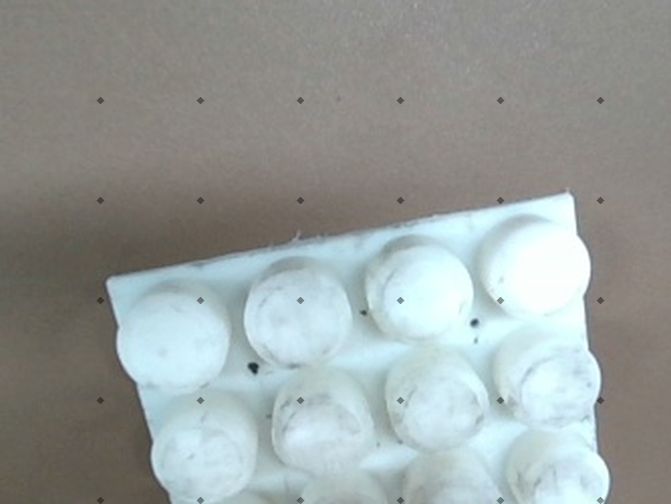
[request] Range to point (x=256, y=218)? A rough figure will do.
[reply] 213 millimeters
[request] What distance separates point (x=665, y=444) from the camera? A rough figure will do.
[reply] 233 millimeters
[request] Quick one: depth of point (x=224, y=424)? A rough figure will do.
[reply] 201 millimeters
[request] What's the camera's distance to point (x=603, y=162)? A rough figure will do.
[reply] 215 millimeters
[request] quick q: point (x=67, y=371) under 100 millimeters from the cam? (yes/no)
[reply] no
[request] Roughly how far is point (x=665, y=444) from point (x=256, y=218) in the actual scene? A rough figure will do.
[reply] 144 millimeters
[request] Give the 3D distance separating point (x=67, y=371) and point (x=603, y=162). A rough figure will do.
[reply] 159 millimeters
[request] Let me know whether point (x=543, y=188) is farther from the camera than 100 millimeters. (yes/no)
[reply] yes
